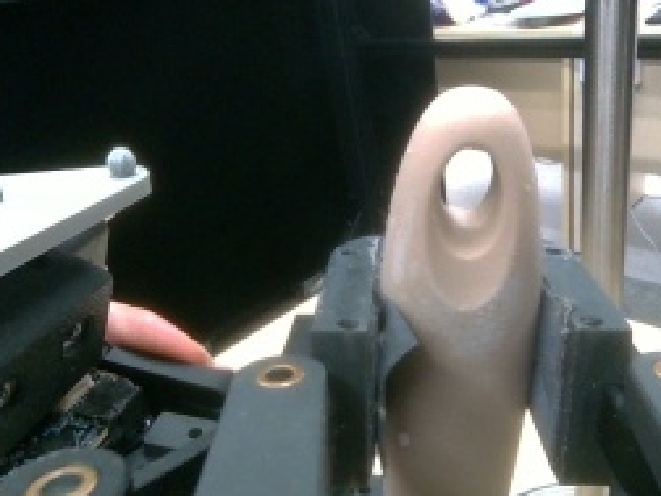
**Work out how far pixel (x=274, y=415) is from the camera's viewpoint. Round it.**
roughly 0.06m

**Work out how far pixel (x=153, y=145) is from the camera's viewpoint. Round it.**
roughly 1.17m

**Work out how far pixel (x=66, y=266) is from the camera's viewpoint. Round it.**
roughly 0.15m

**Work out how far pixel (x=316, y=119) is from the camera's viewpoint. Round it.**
roughly 1.44m

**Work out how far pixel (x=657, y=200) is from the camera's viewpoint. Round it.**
roughly 2.05m

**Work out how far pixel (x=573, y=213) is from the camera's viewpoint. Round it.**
roughly 1.75m

